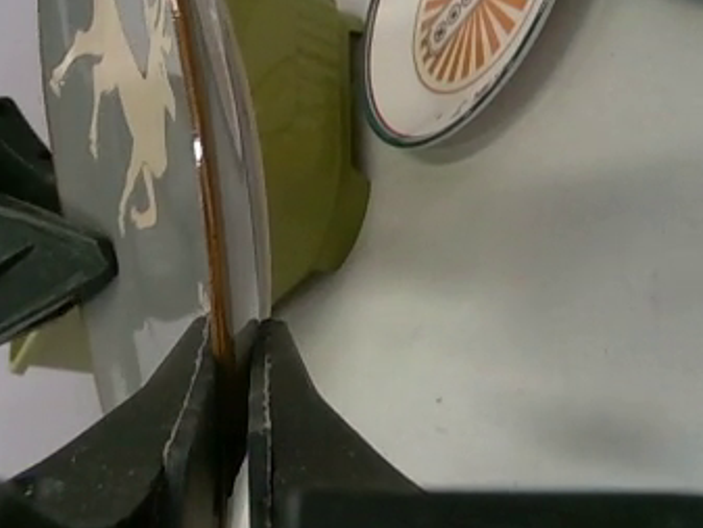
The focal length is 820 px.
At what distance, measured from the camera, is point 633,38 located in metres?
0.358

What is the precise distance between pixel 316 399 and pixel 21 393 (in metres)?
0.857

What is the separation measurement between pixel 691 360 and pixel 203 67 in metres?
0.230

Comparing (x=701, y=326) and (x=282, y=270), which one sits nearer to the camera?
(x=701, y=326)

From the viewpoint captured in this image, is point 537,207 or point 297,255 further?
point 297,255

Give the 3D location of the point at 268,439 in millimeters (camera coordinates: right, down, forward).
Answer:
(-9, 19, 88)

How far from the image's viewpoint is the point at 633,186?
0.339 m

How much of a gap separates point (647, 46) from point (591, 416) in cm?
15.4

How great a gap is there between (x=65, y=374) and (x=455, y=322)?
1.990ft

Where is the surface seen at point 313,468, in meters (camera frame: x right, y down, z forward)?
(-0.004, 0.020, 0.081)

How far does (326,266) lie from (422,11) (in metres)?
0.174

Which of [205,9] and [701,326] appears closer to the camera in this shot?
[205,9]

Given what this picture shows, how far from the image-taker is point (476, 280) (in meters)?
0.415

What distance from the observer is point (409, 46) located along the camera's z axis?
1.701 ft

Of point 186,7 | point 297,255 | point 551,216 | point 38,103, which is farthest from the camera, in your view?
point 38,103

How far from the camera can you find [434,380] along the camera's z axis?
0.427 metres

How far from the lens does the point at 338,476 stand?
0.260ft

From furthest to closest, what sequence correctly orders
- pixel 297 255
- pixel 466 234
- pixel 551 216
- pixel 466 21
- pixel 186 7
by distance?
pixel 297 255 > pixel 466 21 > pixel 466 234 > pixel 551 216 > pixel 186 7

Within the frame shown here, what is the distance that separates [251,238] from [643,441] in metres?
0.221

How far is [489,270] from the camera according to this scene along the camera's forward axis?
40.8cm

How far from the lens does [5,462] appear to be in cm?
86.2

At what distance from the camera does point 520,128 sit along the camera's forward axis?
0.412m

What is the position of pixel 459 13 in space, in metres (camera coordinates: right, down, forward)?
(0.062, -0.145, 0.478)
